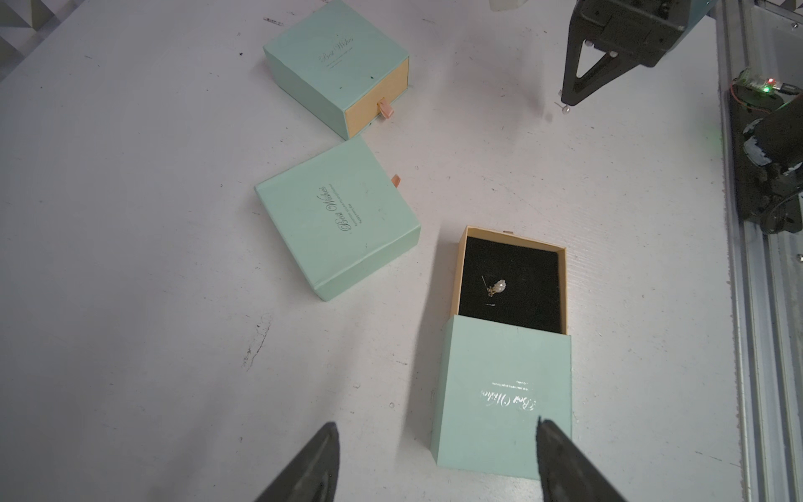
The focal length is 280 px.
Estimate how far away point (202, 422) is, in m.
0.189
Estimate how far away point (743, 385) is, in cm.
25.1
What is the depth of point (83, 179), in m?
0.224
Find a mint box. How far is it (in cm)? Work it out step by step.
Pixel: (336, 63)
Edges: (291, 27), (381, 99)
Span in pixels = sqrt((381 - 291)^2 + (99 - 27)^2) = 115 px
Actual span: about 9.7 cm
Depth = focal length * actual span / span in pixels = 280 * 9.7 / 115 = 23.6 cm
